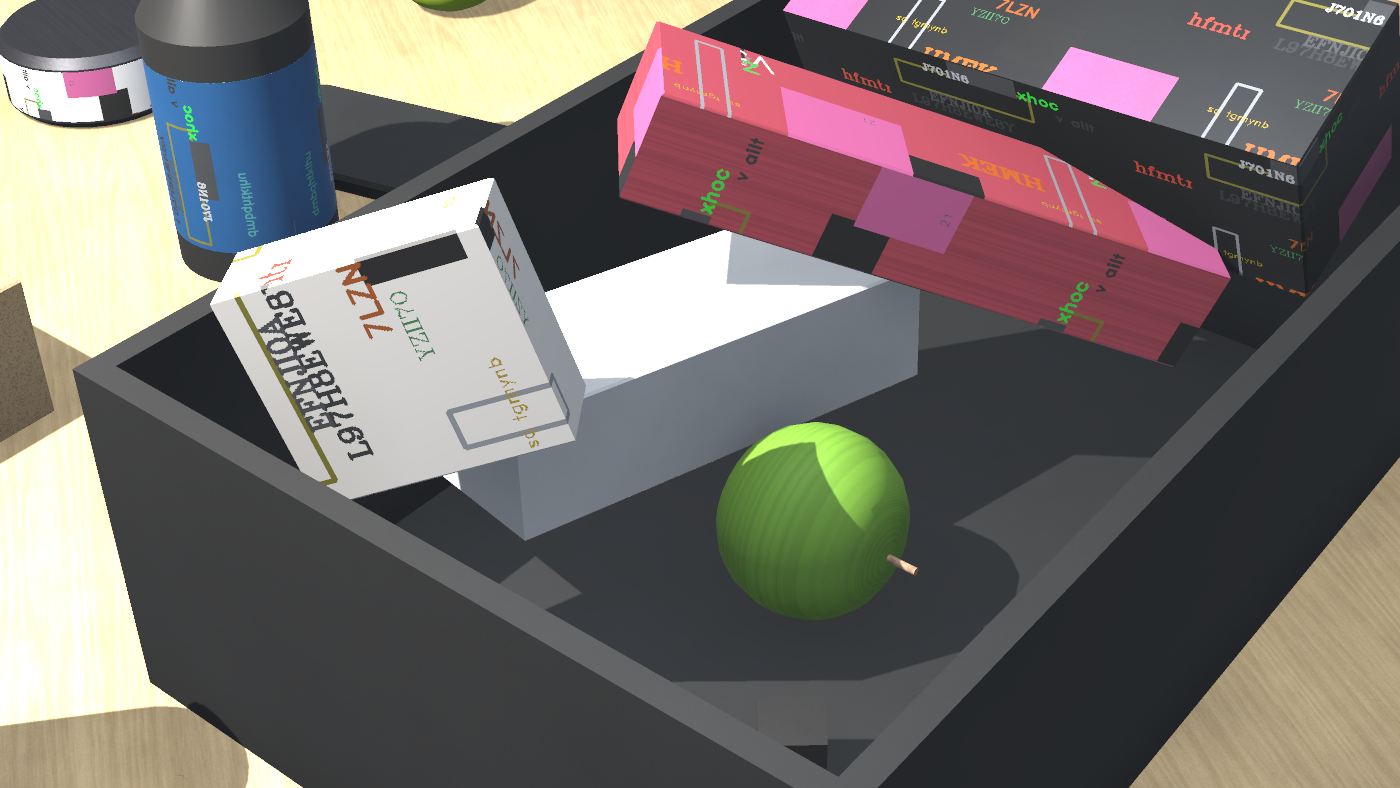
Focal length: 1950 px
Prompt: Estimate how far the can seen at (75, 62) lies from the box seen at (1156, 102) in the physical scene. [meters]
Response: 0.504 metres

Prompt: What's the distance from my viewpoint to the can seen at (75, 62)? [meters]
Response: 0.875 metres

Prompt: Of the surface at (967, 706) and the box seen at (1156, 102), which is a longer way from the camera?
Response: The box seen at (1156, 102)

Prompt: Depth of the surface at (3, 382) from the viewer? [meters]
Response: 0.697 metres

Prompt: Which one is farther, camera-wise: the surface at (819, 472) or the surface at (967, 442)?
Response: The surface at (967, 442)

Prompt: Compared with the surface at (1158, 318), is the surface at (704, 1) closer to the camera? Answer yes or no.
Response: No

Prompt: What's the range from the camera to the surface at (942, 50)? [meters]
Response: 0.642 metres

